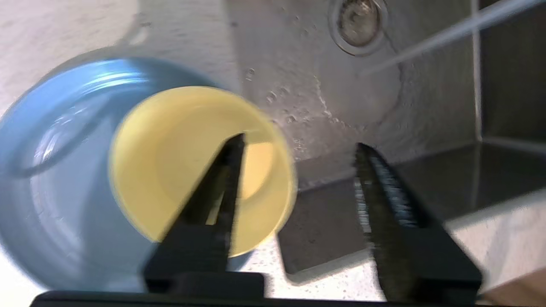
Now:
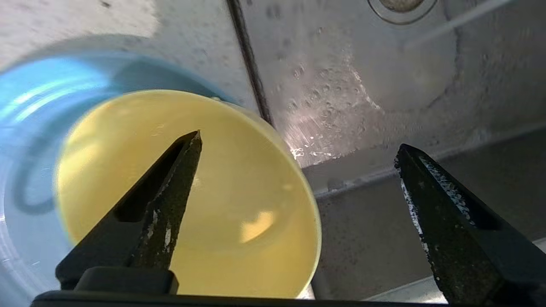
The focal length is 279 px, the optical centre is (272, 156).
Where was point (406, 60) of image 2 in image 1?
[360, 84]
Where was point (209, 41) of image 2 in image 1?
[216, 56]
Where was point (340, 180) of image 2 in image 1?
[305, 179]
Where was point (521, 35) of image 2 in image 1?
[445, 74]
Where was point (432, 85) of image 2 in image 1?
[380, 107]
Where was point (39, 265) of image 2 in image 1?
[62, 222]
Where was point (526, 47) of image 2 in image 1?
[449, 83]
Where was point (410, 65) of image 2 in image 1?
[363, 89]
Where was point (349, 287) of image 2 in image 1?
[307, 257]
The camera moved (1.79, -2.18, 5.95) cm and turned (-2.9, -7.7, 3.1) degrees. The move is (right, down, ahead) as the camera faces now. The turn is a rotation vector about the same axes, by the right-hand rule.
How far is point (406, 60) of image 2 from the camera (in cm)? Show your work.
In image 1: (360, 84)
Lens distortion: small
Corrected for the turn = (360, 84) rotated by (2.9, 7.7, -3.1) degrees = (400, 58)
Shift in x = 400 - 406 = -6 px, too small to triangulate
Depth ≈ 40.4 cm
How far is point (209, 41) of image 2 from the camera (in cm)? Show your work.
In image 1: (216, 56)
Lens distortion: small
Corrected for the turn = (216, 56) rotated by (2.9, 7.7, -3.1) degrees = (248, 44)
Shift in x = 248 - 209 = 39 px
Pixels from centre = 248 - 272 = -24 px
Depth = (focal length * move right - pixels from centre * move ahead) / shift = (279 * 1.79 - (-24) * 5.95) / 39 = (499.41 - (-142.8)) / 39 = 642.21 / 39 = 16.5 cm
